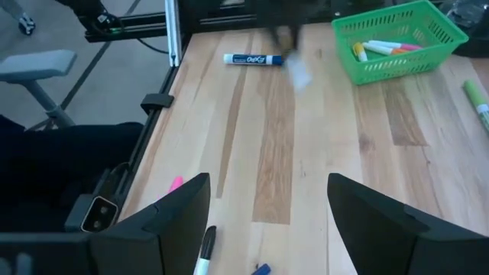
**Question:** From the wrist cam's point of view, where is the light-blue-capped marker relative to the gripper's aim, horizontally and vertically, in cm?
**Answer:** 2.3 cm left, 3.1 cm up

**Question:** The light-blue-capped marker — how far ahead of the fingertips along the approach axis, in cm?
**Answer:** ~38.1 cm

